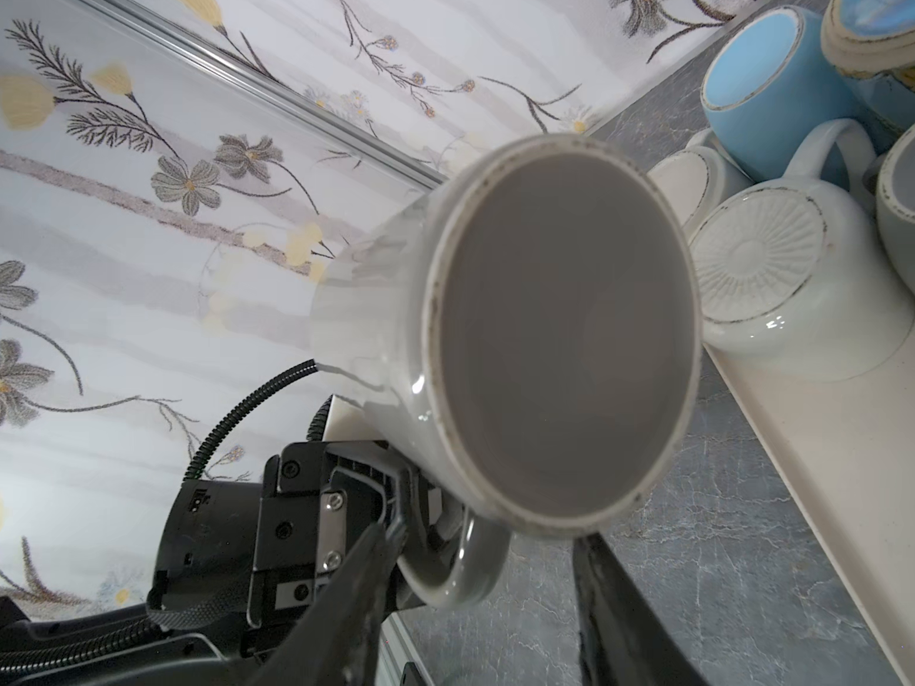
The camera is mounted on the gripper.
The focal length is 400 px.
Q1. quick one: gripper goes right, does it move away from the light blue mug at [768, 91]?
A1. No.

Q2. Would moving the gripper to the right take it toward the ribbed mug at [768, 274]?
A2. Yes.

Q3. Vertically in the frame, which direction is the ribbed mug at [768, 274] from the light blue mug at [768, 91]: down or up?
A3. Down.

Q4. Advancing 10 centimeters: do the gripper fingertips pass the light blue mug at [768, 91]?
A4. No.

